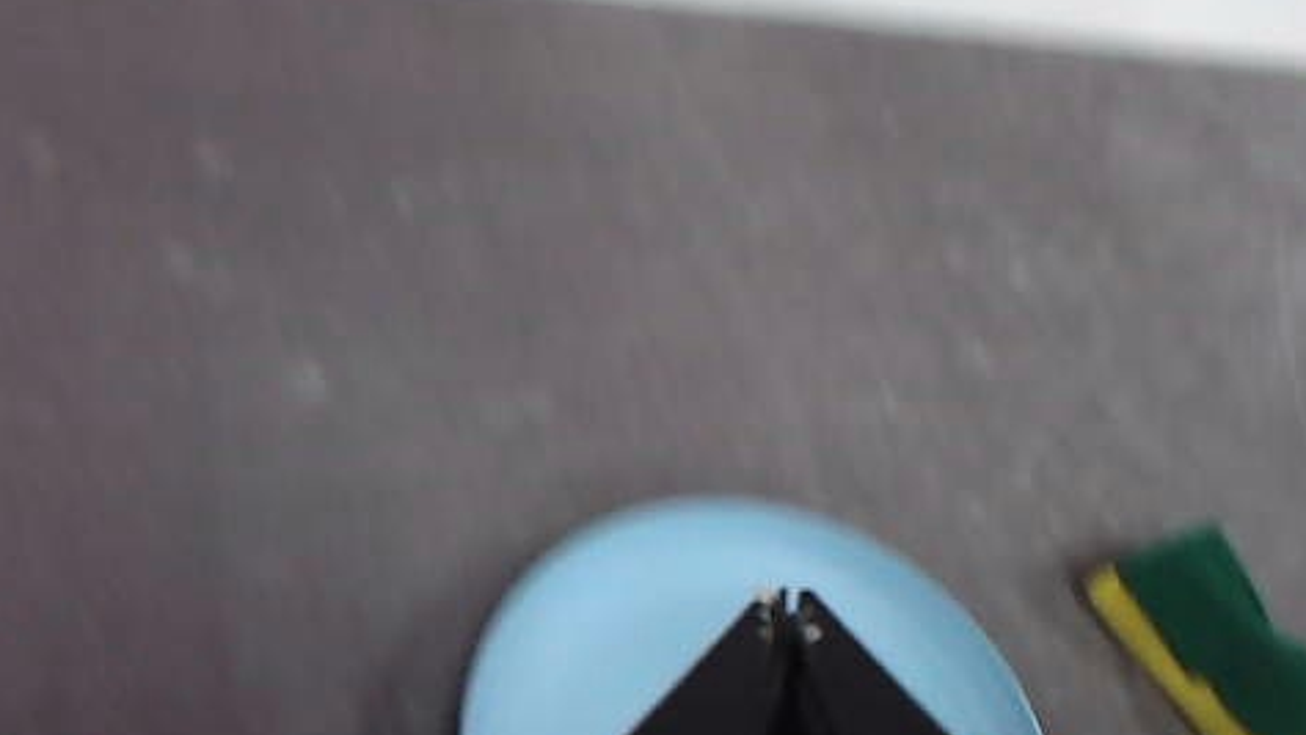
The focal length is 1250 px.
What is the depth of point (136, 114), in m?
0.57
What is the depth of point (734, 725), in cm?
9.8
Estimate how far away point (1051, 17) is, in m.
0.97
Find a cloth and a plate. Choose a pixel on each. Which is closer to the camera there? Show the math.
Cloth: at (1235, 664), depth ≈ 49.5 cm
Plate: at (604, 684), depth ≈ 43.6 cm
Depths: 43.6 < 49.5
Closer to the camera: plate
